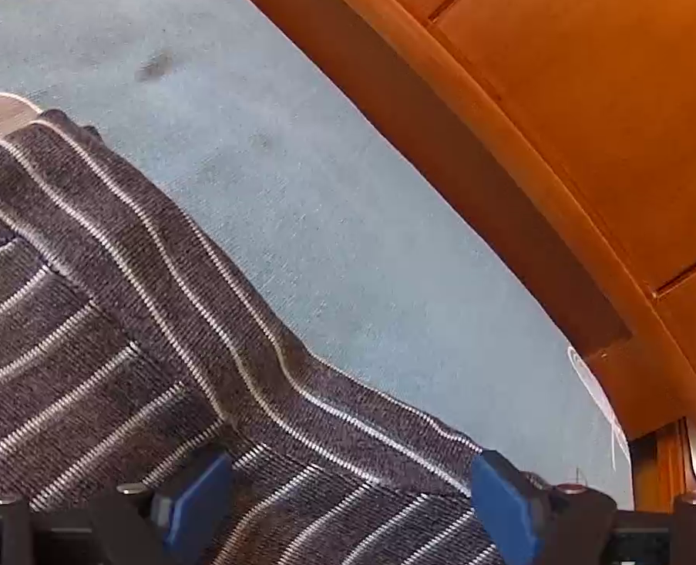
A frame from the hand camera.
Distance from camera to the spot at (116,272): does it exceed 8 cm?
Yep.
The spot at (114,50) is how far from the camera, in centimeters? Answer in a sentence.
The z-distance from the camera to the spot at (114,50) is 24.2 cm.
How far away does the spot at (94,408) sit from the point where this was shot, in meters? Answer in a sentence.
The spot at (94,408) lies at roughly 0.125 m from the camera.
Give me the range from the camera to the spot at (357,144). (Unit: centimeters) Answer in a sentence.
The depth of the spot at (357,144) is 34.9 cm.
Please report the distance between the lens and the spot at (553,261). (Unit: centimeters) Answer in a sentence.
The range from the camera to the spot at (553,261) is 40.6 cm.
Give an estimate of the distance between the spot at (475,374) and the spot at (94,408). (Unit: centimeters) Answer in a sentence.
As the crow flies, the spot at (475,374) to the spot at (94,408) is 21.3 cm.
